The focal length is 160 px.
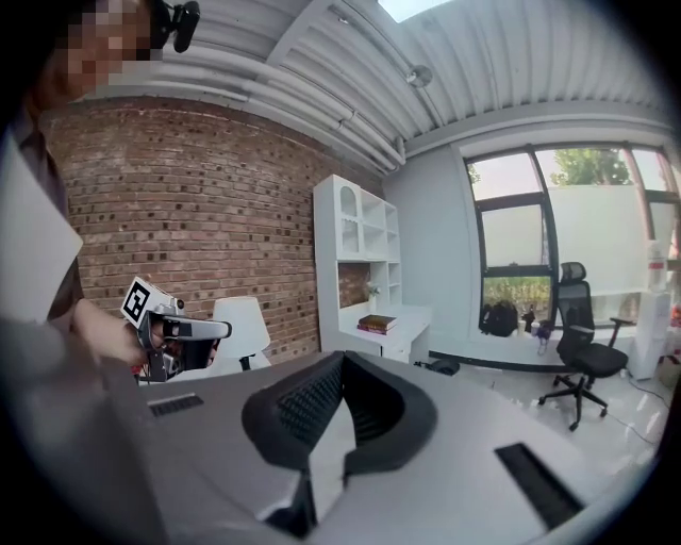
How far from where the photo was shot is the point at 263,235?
1057mm

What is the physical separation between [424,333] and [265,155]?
226.1 cm

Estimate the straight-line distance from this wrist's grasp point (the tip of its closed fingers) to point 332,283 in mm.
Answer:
1049

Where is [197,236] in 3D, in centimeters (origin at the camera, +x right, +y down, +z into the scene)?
(-87.1, -22.0, 75.5)

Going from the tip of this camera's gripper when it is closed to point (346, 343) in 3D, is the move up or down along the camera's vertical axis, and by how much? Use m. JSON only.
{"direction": "down", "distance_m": 0.439}

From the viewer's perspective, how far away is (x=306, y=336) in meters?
1.288

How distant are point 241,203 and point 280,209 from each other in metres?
0.296

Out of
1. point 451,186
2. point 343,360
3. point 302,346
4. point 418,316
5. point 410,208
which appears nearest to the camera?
point 343,360

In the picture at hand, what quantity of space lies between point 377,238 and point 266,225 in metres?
1.050

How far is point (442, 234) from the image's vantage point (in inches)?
67.55

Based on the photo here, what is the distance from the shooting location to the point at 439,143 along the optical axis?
149.9 centimetres

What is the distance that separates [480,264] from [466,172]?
108.8cm

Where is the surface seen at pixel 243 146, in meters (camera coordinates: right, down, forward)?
(-0.747, -0.952, 0.900)

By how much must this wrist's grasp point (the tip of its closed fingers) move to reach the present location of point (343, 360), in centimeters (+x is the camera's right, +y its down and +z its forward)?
(0.7, 0.9, 0.0)

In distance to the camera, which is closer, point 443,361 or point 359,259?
point 359,259

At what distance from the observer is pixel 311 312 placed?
1329mm

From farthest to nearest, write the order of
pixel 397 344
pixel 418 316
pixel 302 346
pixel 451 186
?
pixel 451 186 → pixel 418 316 → pixel 302 346 → pixel 397 344

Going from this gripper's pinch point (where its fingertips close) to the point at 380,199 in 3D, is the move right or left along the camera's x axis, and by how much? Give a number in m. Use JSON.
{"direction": "right", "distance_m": 0.394}

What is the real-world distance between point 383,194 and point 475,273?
161.8 cm

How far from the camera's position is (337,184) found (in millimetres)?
1129

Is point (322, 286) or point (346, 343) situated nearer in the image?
point (346, 343)

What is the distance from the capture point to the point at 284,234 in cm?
117.3

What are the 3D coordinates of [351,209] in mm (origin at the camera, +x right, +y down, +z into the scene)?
(68, -522, 1247)

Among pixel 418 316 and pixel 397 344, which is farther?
pixel 418 316

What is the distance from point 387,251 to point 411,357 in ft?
3.915

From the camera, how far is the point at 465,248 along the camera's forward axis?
1.550m

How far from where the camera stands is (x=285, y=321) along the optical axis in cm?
116.3
